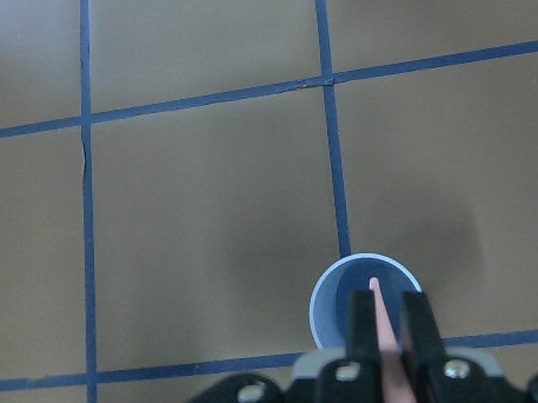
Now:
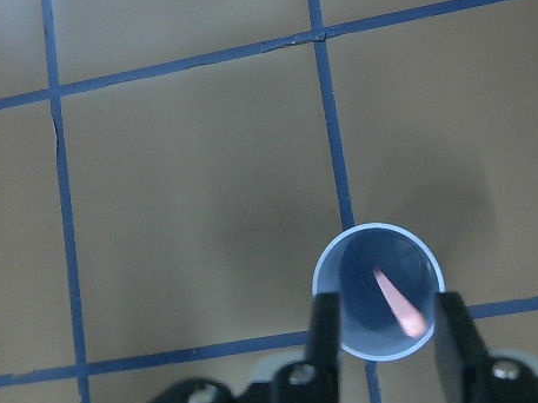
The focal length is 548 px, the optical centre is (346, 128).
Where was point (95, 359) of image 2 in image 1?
[105, 369]
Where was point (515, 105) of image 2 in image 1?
[503, 153]
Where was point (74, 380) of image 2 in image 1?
[84, 387]
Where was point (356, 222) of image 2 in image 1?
[352, 251]
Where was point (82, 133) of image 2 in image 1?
[108, 158]
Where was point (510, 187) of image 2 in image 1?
[496, 229]
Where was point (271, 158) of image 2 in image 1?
[278, 190]
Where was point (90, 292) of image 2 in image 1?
[104, 306]
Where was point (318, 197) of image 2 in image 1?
[319, 228]
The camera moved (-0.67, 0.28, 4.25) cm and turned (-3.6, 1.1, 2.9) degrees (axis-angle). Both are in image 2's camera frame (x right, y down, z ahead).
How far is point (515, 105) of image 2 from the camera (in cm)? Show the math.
Same point in image 1: (503, 153)
Lens distortion: small
Without the rotation = (503, 153) rotated by (3.6, -1.1, -2.9) degrees = (492, 111)
Disparity in x = 492 - 515 = -23 px
Pixels from centre = 492 - 346 = 146 px
Depth = (focal length · move right - pixels from centre · move ahead) / disparity = (548 · (-0.67) - 146 · 4.25) / (-23) = (-367.16 - 620.5) / (-23) = -987.66 / (-23) = 42.9 cm
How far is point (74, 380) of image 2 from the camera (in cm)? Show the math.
Same point in image 1: (84, 387)
Lens distortion: small
Without the rotation = (84, 387) rotated by (3.6, -1.1, -2.9) degrees = (91, 361)
Disparity in y = 361 - 380 = -19 px
Pixels from centre = 361 - 128 = 233 px
Depth = (focal length · move down - pixels from centre · move ahead) / disparity = (548 · 0.28 - 233 · 4.25) / (-19) = (153.44 - 990.25) / (-19) = -836.81 / (-19) = 44.0 cm
